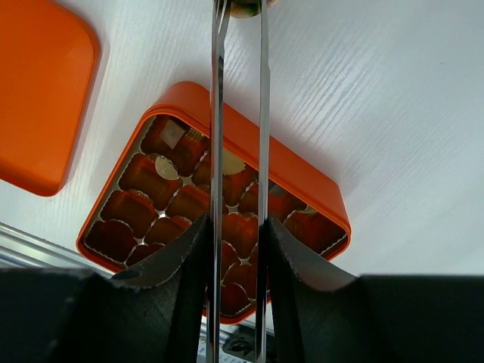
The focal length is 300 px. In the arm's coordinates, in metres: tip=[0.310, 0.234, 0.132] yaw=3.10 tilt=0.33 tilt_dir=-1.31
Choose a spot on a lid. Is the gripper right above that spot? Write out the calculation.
Lid: at (49, 47)
Going straight down, the gripper lands at: (248, 158)
Error right in the picture ≈ -0.159 m
Error up in the picture ≈ 0.060 m
Picture right, in the arm's axes = (cos(yaw), sin(yaw)) = (cos(3.10), sin(3.10)) = (-0.999, 0.042)
Picture up, in the arm's axes = (-sin(yaw), cos(yaw)) = (-0.042, -0.999)
Move = error right × picture right + error up × picture up = -0.159 × (-0.999, 0.042) + 0.060 × (-0.042, -0.999) = (0.156, -0.067) m
Target = tip + move = (0.310, 0.234) + (0.156, -0.067) = (0.466, 0.167) m
Distance to move = √(0.156² + (-0.067)²) = 0.170 m
Lined up (within 0.02 m)? 0.170 ≥ 0.02, so no
